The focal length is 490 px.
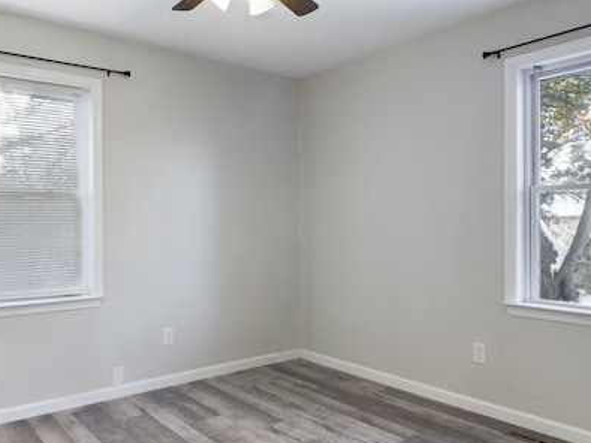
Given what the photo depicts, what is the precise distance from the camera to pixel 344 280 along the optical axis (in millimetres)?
4168

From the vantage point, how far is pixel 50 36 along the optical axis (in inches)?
122

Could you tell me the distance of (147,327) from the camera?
3548 millimetres

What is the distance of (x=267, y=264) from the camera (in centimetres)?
433

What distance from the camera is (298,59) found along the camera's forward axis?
4023 mm

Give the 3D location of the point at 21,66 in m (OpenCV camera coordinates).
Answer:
(-1.76, -1.00, 2.98)

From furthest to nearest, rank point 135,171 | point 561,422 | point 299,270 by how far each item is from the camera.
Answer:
point 299,270
point 135,171
point 561,422

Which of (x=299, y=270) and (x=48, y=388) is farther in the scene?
(x=299, y=270)

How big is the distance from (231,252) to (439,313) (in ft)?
5.55

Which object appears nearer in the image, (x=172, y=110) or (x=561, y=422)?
(x=561, y=422)

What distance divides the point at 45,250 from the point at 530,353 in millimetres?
3154

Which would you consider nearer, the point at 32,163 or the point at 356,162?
the point at 32,163

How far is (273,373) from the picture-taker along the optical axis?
404 centimetres

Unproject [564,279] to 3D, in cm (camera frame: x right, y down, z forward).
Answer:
(160, 35, 310)

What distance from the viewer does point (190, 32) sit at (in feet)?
11.1

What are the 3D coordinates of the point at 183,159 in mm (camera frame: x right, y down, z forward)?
(-891, -488, 3777)

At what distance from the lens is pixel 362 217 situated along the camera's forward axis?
158 inches

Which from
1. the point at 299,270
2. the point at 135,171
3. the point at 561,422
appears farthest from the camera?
the point at 299,270

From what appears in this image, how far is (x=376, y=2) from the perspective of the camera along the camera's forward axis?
3.05m

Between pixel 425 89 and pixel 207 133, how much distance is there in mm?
1686

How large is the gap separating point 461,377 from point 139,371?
228cm

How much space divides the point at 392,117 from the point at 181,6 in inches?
76.1

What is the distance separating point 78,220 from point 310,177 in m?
2.09
